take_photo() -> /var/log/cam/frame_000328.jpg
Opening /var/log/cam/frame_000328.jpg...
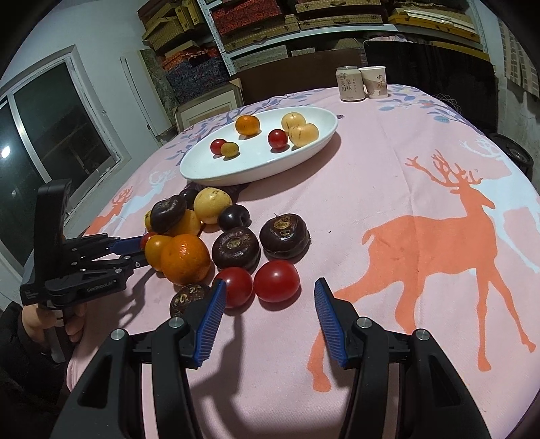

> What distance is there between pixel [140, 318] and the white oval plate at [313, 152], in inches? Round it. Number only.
10
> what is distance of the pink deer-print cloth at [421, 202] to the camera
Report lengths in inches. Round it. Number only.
6
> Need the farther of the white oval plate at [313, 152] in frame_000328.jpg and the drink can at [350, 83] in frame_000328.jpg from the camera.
drink can
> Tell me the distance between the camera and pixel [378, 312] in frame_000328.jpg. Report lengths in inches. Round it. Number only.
4
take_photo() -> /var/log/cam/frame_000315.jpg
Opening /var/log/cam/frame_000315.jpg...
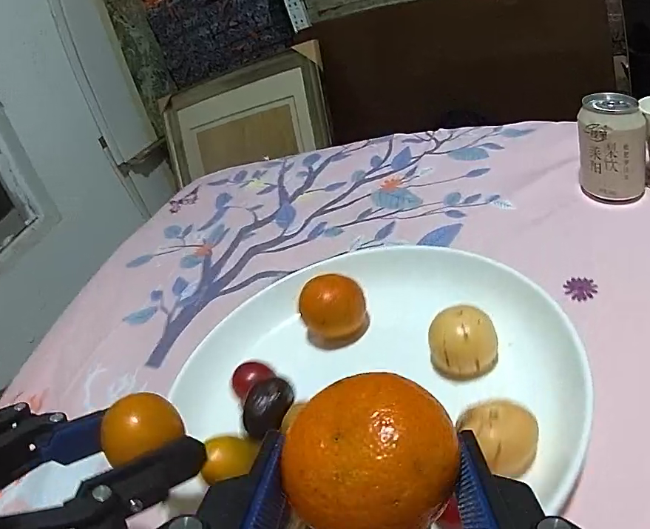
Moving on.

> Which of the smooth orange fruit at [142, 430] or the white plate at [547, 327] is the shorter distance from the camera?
smooth orange fruit
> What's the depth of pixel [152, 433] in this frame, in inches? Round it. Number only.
6
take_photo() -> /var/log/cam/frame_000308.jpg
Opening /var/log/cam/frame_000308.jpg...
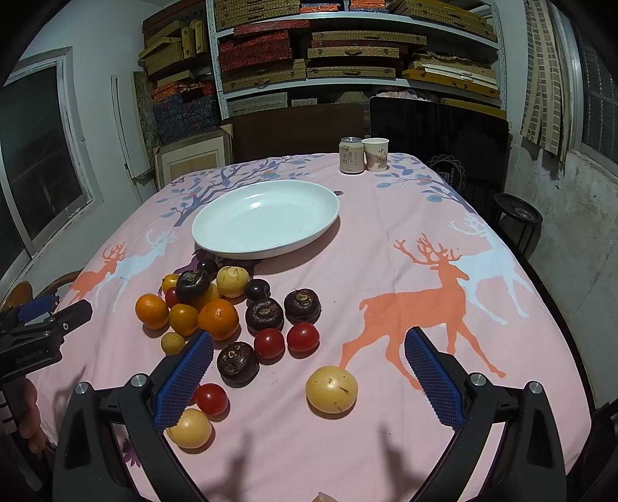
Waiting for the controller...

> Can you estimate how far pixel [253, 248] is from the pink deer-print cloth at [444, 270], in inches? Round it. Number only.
11
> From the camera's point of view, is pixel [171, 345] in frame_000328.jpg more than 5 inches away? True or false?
False
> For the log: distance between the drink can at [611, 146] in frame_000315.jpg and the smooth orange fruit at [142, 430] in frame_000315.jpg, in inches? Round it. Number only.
16
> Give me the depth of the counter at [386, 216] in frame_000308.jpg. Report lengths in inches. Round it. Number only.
16
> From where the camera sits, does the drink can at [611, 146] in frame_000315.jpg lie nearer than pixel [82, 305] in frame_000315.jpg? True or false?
True
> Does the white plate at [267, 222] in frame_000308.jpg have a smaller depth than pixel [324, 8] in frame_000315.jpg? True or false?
True
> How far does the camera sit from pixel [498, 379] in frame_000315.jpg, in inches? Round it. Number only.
10
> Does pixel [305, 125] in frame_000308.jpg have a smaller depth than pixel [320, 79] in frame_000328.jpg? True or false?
False
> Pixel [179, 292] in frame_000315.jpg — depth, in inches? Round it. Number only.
18
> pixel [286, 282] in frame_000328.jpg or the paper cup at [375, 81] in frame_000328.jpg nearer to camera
pixel [286, 282] in frame_000328.jpg
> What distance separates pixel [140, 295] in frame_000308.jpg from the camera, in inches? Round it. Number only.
12
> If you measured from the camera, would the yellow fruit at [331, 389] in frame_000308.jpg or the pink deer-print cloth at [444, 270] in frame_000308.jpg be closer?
yellow fruit
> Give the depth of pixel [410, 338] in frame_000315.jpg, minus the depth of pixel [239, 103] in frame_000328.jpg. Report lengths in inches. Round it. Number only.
-37
